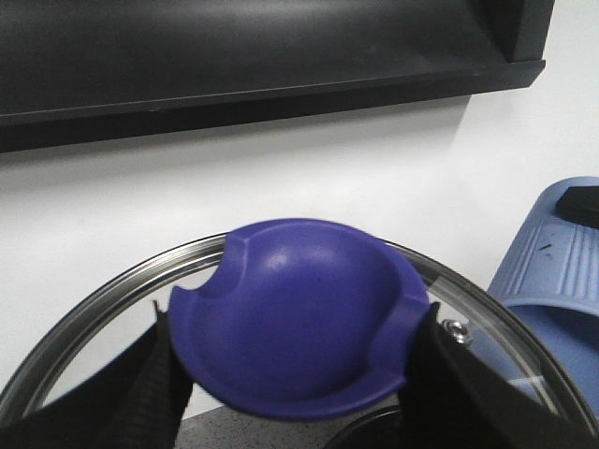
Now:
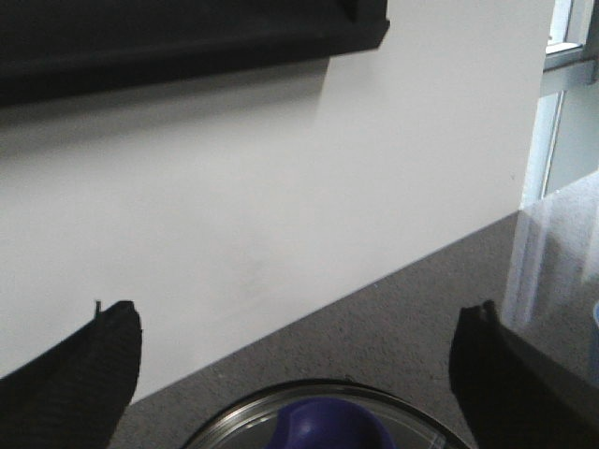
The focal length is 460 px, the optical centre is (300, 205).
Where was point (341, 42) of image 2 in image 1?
[494, 80]
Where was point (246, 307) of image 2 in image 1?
hidden
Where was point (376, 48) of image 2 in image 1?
[527, 86]
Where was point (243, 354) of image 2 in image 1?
hidden
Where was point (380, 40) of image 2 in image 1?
[533, 79]
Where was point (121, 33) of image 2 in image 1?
[303, 69]
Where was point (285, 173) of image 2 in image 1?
[415, 200]
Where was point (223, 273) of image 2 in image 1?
hidden
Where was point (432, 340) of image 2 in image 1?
hidden
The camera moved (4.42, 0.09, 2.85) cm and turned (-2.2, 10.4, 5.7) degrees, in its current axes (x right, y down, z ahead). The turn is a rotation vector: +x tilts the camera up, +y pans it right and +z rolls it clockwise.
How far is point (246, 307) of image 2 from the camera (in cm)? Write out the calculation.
Same point in image 1: hidden, so can't triangulate
Estimated depth ≈ 49.4 cm
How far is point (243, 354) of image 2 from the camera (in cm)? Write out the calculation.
Same point in image 1: hidden, so can't triangulate
Estimated depth ≈ 49.9 cm
